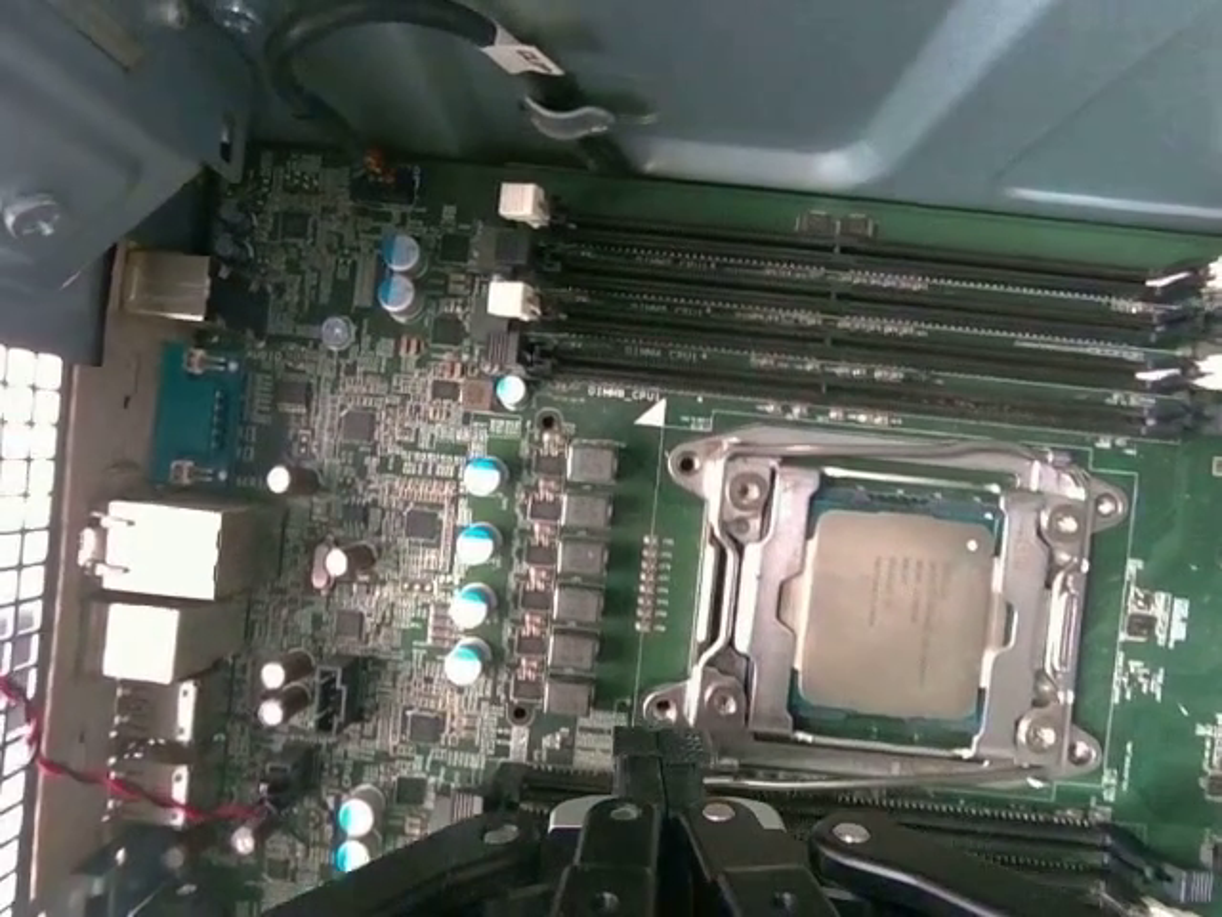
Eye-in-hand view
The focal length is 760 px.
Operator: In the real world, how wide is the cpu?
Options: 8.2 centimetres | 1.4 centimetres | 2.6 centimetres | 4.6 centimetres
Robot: 4.6 centimetres
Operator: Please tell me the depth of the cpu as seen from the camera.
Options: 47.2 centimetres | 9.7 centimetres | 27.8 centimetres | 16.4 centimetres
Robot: 16.4 centimetres
